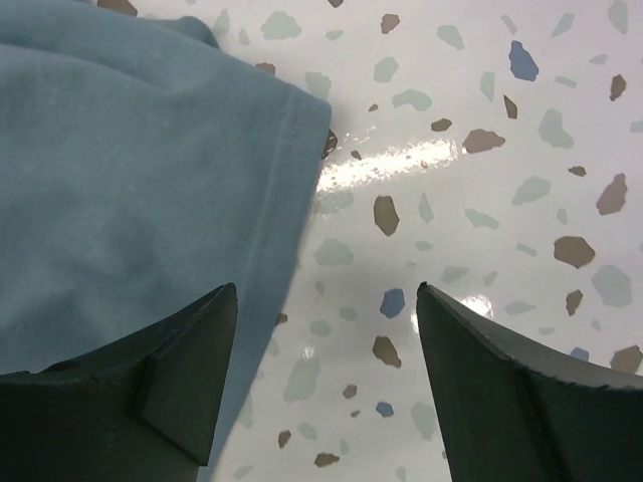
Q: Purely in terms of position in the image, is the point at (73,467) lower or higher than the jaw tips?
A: In the image, the point at (73,467) appears lower than the jaw tips.
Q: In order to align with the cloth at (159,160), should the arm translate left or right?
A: Left, that's it.
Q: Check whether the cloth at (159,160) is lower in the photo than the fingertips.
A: No.
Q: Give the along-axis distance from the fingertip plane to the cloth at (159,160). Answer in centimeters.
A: 5.9 centimeters or so.
